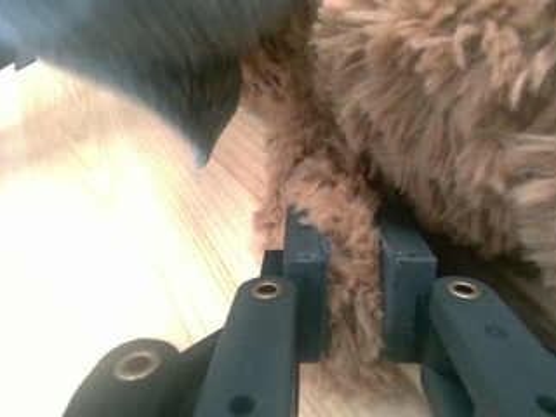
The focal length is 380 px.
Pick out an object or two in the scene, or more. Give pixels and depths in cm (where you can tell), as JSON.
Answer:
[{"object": "grey garment", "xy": [158, 59]}, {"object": "furry limb", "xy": [346, 252], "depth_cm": 8.3}]

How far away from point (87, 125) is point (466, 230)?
24.5cm

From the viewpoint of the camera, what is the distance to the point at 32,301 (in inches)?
6.70

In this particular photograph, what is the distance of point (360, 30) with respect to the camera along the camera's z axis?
0.249ft

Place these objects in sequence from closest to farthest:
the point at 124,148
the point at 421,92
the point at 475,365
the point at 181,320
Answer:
the point at 475,365 < the point at 421,92 < the point at 181,320 < the point at 124,148

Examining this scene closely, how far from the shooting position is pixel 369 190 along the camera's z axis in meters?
0.092

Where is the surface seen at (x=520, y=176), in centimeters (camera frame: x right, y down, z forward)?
(4.5, -0.6, 6.6)

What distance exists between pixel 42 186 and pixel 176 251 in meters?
0.117

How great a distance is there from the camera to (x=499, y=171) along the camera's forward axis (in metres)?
0.068

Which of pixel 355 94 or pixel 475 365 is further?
pixel 355 94

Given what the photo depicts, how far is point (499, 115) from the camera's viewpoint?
65 millimetres

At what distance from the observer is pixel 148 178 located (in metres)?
0.196

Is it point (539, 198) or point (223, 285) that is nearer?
point (539, 198)

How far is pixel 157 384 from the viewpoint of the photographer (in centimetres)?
5.5

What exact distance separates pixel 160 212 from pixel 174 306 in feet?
0.167

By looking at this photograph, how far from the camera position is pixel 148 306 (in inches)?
5.78

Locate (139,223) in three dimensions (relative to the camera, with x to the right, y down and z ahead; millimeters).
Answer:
(-62, 7, 177)

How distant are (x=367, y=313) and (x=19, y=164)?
0.839 ft
